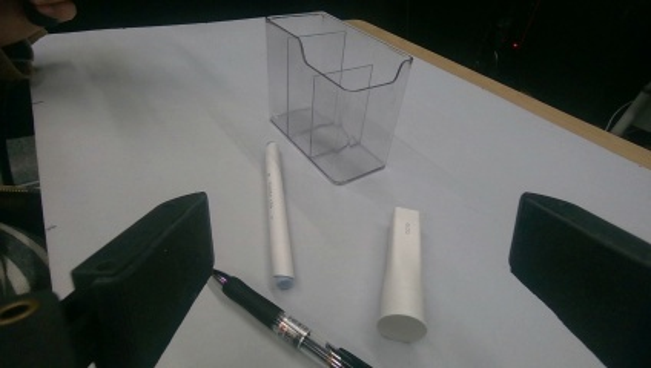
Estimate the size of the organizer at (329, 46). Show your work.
Physical size ≈ 12.4 cm
Opposite edges: (308, 158), (343, 23)
Size in pixels = √((343 − 308)² + (158 − 23)²) = 139 px
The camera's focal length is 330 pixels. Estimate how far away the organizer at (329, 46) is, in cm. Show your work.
Distance from the camera = focal length × physical size ÷ size in pixels = 330 × 12.4 ÷ 139 = 29.4 cm
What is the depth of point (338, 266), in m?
0.22
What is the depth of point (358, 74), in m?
0.28
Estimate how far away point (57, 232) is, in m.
0.22
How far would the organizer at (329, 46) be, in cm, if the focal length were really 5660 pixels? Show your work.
Distance from the camera = focal length × physical size ÷ size in pixels = 5660 × 12.4 ÷ 139 = 504.9 cm
